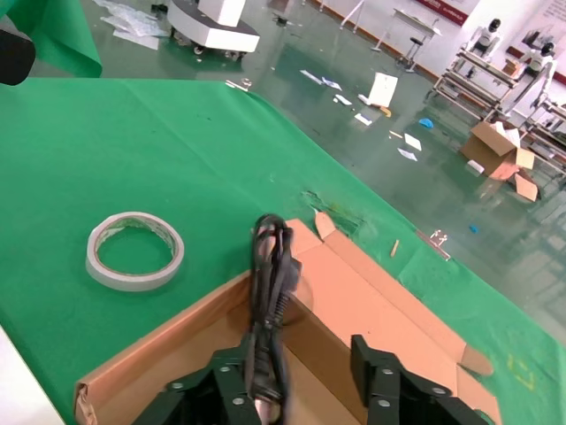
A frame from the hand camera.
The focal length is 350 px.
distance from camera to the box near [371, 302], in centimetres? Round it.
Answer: approximately 43 centimetres
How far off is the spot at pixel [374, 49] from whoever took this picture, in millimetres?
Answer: approximately 6493 millimetres
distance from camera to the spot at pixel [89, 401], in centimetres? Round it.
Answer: approximately 22 centimetres
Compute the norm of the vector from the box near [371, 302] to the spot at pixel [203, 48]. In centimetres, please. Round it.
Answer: approximately 289 centimetres
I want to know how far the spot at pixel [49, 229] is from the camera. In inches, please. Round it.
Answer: approximately 13 inches
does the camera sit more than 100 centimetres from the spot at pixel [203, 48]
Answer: yep
